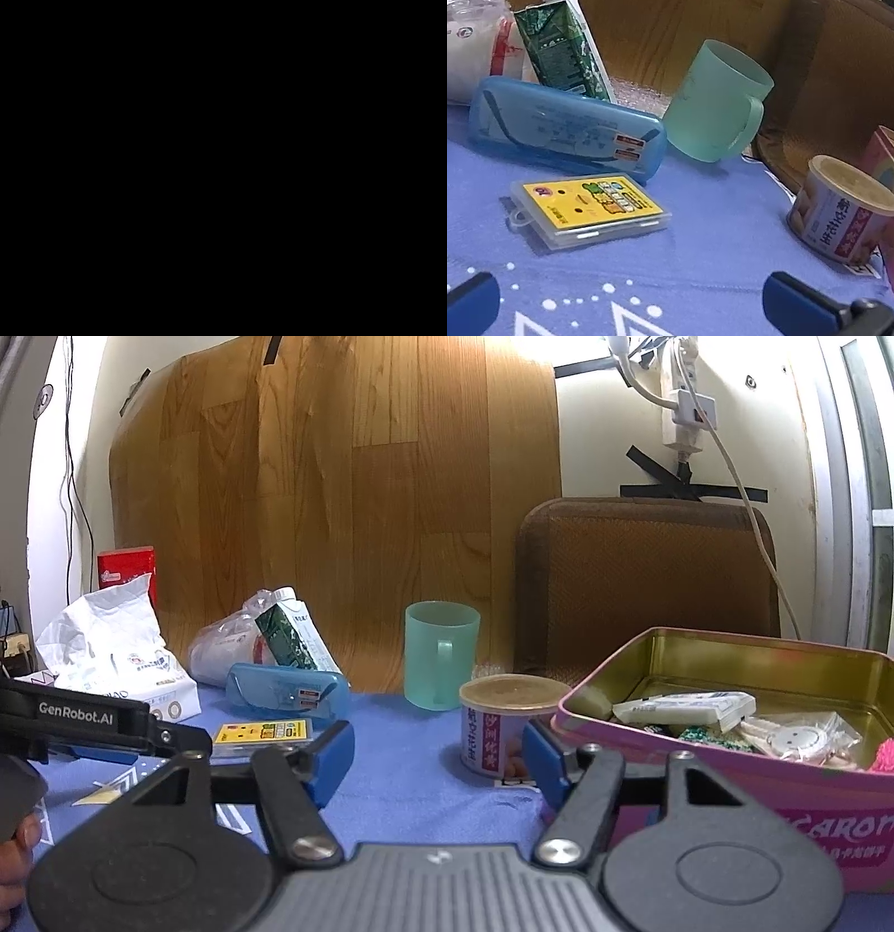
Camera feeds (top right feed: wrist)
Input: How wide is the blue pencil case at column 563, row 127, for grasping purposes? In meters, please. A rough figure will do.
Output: 0.06 m.
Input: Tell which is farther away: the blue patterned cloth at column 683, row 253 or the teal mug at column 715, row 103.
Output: The teal mug.
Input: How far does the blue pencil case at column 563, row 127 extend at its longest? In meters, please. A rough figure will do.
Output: 0.15 m.
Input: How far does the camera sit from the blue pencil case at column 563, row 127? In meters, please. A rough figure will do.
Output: 0.29 m.
